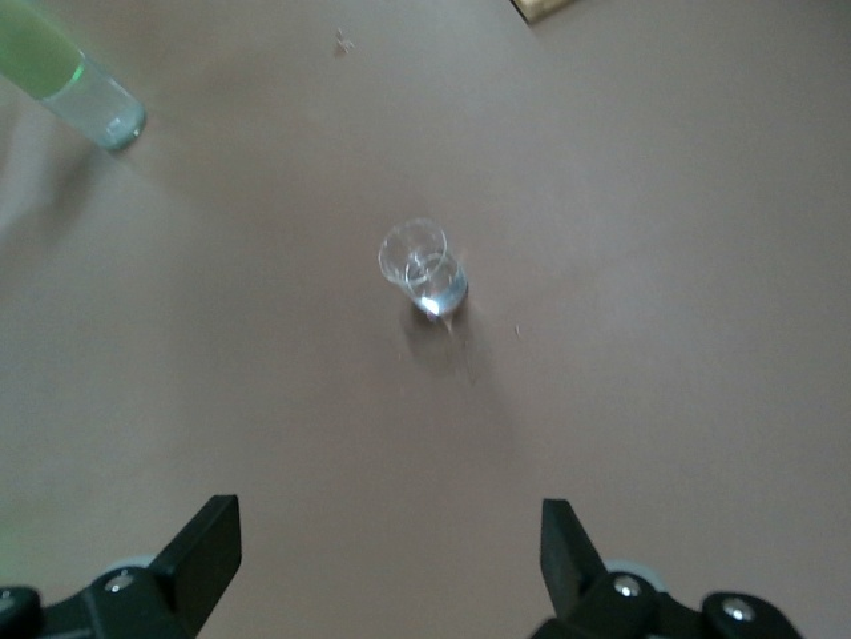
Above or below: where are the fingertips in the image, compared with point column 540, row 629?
above

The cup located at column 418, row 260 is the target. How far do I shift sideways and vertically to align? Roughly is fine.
right: 0.00 meters, up: 0.08 meters

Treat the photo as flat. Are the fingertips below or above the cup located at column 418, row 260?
below

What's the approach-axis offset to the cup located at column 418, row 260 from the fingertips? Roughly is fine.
0.26 meters

